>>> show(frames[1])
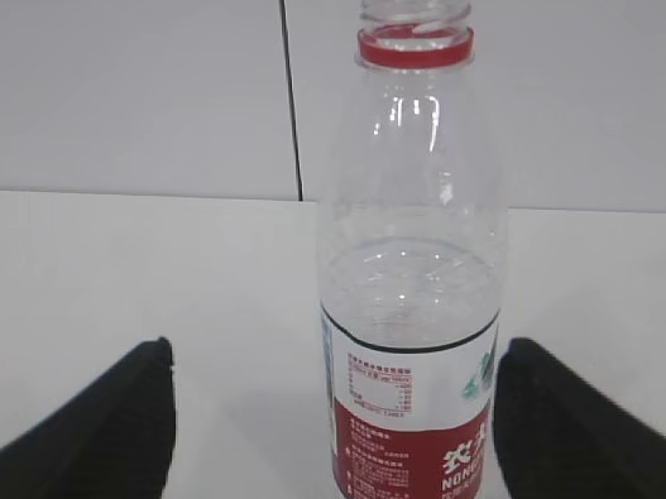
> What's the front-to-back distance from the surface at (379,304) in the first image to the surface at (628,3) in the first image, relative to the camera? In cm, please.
20.3cm
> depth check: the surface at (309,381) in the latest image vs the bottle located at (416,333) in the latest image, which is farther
the surface at (309,381) in the latest image
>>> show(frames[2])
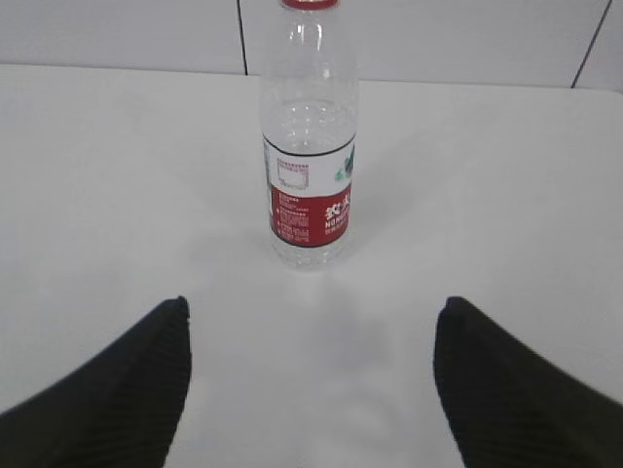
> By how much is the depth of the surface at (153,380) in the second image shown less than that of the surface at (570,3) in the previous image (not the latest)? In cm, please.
30.5cm
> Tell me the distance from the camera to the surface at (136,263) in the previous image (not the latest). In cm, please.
47.1cm
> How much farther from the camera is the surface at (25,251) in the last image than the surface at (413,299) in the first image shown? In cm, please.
22.1cm
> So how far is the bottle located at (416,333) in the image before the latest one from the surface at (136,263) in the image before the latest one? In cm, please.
33.1cm
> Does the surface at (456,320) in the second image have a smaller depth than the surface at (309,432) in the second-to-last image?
yes
